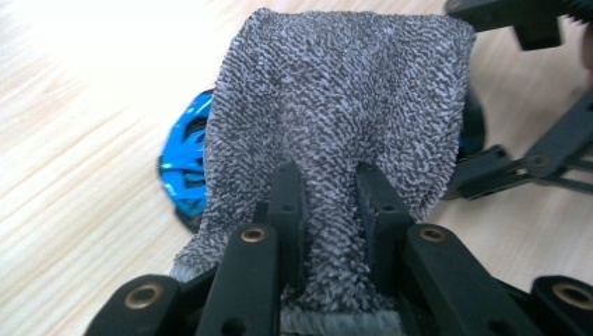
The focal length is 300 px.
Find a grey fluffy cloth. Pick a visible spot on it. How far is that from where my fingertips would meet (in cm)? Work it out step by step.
Where the fingertips would meet: pixel (322, 188), depth ≈ 11.4 cm
Grey fluffy cloth: pixel (340, 88), depth ≈ 9.9 cm
Forward = object depth - fingertip depth = 9.9 - 11.4 = -1.5 cm
Right of the fingertips ≈ 0.5 cm
Down from the fingertips ≈ -3.3 cm
Distance = sqrt(forward^2 + right^2 + down^2) = sqrt((-1.5)^2 + 0.5^2 + (-3.3)^2) = 3.7 cm
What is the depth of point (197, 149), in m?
0.143
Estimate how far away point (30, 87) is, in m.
0.194
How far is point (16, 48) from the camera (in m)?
0.210
